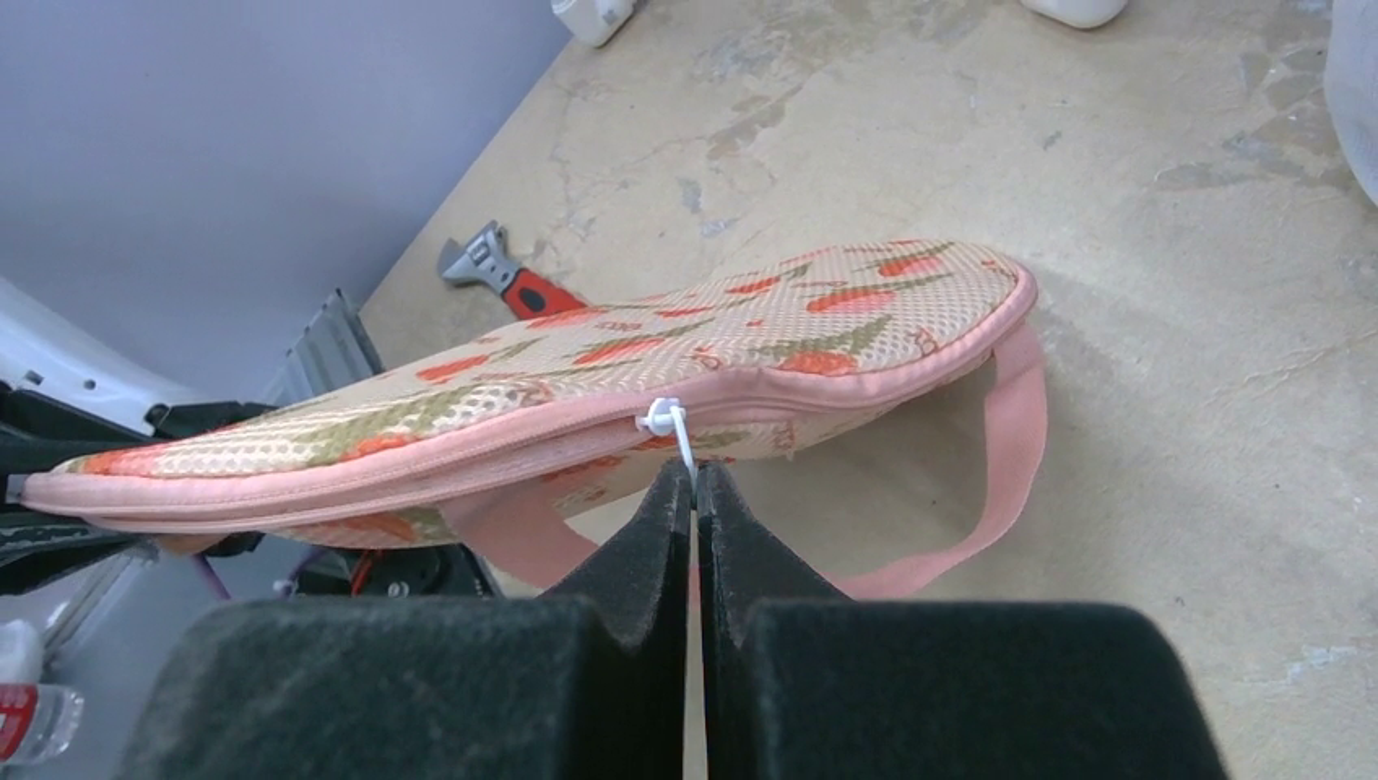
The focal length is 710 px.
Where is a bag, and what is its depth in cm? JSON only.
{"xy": [462, 450], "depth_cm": 14.3}
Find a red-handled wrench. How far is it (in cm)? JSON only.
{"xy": [475, 260], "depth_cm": 55.4}
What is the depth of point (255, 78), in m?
0.57
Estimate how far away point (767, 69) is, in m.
0.47
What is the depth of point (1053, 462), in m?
0.28
